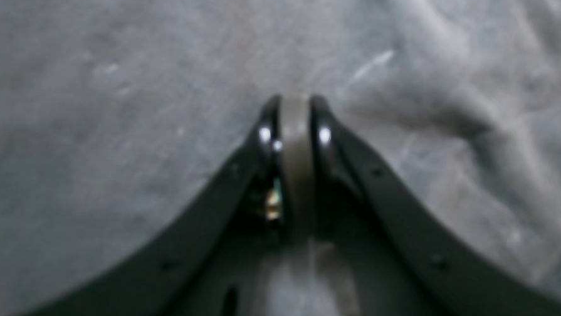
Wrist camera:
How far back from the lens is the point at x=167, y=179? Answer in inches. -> roughly 5.1in
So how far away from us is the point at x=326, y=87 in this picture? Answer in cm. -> roughly 12.7cm
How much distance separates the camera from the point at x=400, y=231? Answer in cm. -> roughly 6.4cm
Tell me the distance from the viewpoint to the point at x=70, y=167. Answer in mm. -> roughly 128mm
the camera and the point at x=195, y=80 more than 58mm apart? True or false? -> true
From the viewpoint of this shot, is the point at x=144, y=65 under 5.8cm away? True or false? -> false
